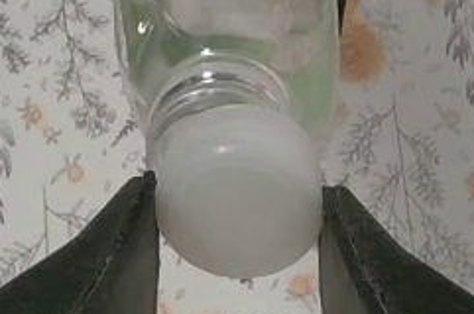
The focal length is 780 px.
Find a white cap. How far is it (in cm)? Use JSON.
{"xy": [237, 165], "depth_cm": 14.0}
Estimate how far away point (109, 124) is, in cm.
44.7
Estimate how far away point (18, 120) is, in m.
0.44
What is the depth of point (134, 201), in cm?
13.0
